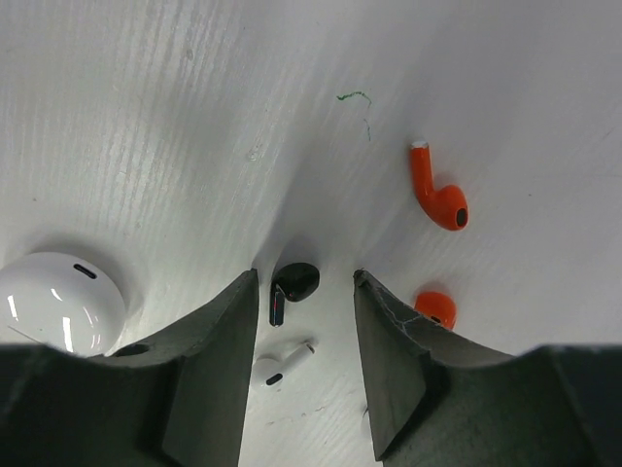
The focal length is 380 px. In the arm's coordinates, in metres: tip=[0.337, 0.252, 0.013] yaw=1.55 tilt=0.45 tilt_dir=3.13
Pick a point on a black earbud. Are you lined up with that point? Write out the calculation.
Black earbud: pixel (293, 284)
Going straight down, the gripper lands at: (306, 277)
Offset right in the image ≈ -0.005 m
Offset up in the image ≈ 0.001 m
Image right, in the arm's axes = (cos(yaw), sin(yaw)) = (cos(1.55), sin(1.55)) = (0.021, 1.000)
Image up, in the arm's axes = (-sin(yaw), cos(yaw)) = (-1.000, 0.021)
Move = offset right × image right + offset up × image up = -0.005 × (0.021, 1.000) + 0.001 × (-1.000, 0.021) = (-0.001, -0.005) m
New position = tip + move = (0.337, 0.252) + (-0.001, -0.005) = (0.336, 0.247) m
Distance to move = √((-0.001)² + (-0.005)²) = 0.005 m
Lined up (within 0.02 m)? 0.005 < 0.02, so yes
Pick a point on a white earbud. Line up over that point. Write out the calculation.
White earbud: pixel (282, 365)
Going straight down, the gripper lands at: (306, 277)
Offset right in the image ≈ -0.010 m
Offset up in the image ≈ -0.041 m
Image right, in the arm's axes = (cos(yaw), sin(yaw)) = (cos(1.55), sin(1.55)) = (0.021, 1.000)
Image up, in the arm's axes = (-sin(yaw), cos(yaw)) = (-1.000, 0.021)
Move = offset right × image right + offset up × image up = -0.010 × (0.021, 1.000) + (-0.041) × (-1.000, 0.021) = (0.041, -0.011) m
New position = tip + move = (0.337, 0.252) + (0.041, -0.011) = (0.378, 0.241) m
Distance to move = √(0.041² + (-0.011)²) = 0.042 m
Already lined up (within 0.02 m)? 0.042 ≥ 0.02, so no
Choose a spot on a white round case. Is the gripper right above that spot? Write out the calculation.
White round case: pixel (59, 301)
Going straight down, the gripper lands at: (306, 277)
Offset right in the image ≈ -0.089 m
Offset up in the image ≈ -0.002 m
Image right, in the arm's axes = (cos(yaw), sin(yaw)) = (cos(1.55), sin(1.55)) = (0.021, 1.000)
Image up, in the arm's axes = (-sin(yaw), cos(yaw)) = (-1.000, 0.021)
Move = offset right × image right + offset up × image up = -0.089 × (0.021, 1.000) + (-0.002) × (-1.000, 0.021) = (0.000, -0.089) m
New position = tip + move = (0.337, 0.252) + (0.000, -0.089) = (0.337, 0.163) m
Distance to move = √(0.000² + (-0.089)²) = 0.089 m
Lined up (within 0.02 m)? 0.089 ≥ 0.02, so no
